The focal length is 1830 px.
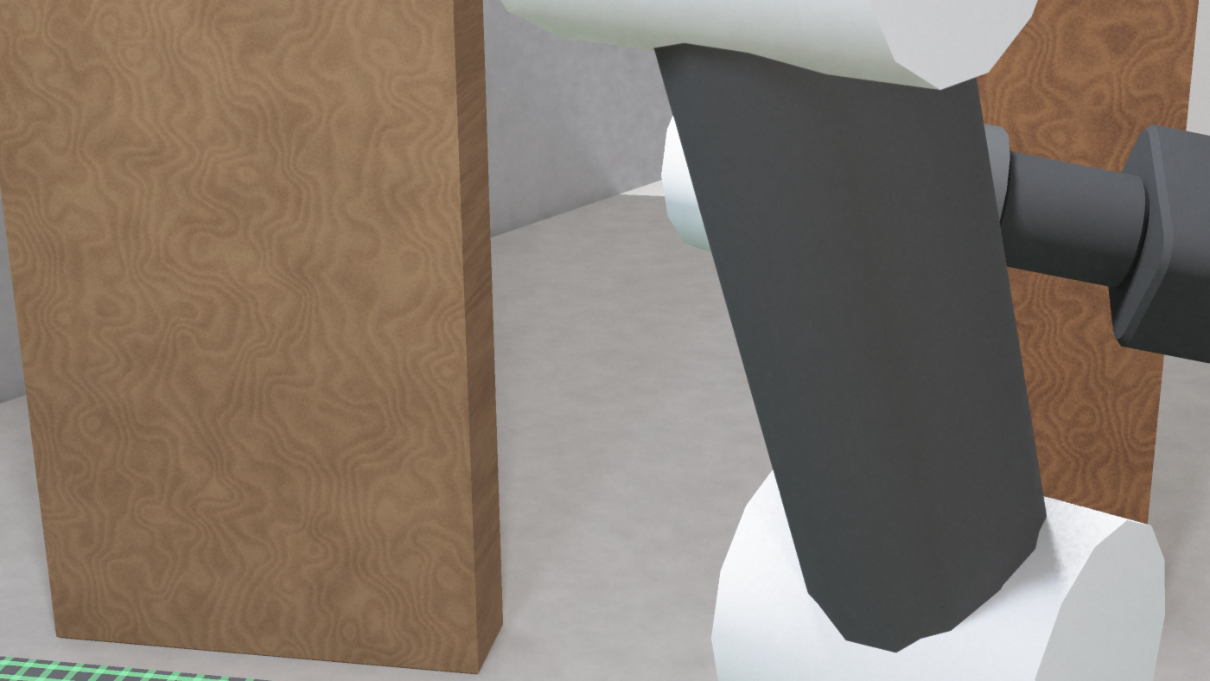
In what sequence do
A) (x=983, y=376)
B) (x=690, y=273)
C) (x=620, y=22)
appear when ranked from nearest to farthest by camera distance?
(x=620, y=22)
(x=983, y=376)
(x=690, y=273)

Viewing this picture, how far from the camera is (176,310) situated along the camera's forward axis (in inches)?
89.28

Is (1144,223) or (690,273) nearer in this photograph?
(1144,223)

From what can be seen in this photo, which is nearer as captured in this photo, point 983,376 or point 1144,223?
point 983,376

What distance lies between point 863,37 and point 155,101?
77.85 inches

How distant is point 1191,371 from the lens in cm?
338.0

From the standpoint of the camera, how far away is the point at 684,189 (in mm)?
709

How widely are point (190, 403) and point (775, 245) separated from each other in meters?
2.03

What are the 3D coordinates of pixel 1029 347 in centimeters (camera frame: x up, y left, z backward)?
(-0.9, -52.4, -226.0)

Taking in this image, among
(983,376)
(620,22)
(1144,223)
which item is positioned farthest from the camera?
(1144,223)

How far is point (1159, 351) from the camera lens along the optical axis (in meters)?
0.71

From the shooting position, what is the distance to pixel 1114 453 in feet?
7.50

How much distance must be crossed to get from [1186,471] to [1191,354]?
2.36 m

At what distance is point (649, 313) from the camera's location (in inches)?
146.64

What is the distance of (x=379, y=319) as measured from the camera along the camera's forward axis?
222.0 centimetres

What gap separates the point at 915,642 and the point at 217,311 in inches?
75.35

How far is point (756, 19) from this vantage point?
315mm

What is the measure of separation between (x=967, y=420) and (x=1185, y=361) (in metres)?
3.20

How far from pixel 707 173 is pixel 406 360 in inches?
74.37

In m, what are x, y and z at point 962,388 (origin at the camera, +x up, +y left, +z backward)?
(-0.010, -0.075, -0.384)

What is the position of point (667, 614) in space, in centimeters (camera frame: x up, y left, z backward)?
(-37.6, -8.6, -251.4)

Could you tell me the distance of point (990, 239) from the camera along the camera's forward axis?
1.240ft
